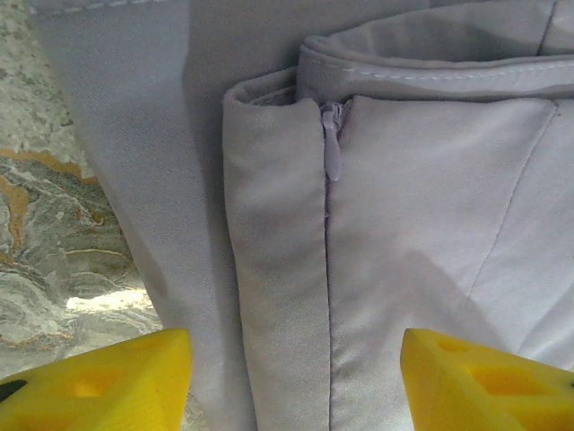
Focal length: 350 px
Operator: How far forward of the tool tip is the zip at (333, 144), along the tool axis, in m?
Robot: 0.015 m
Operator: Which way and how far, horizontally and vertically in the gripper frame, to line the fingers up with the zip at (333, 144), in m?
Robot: right 0.009 m; up 0.051 m
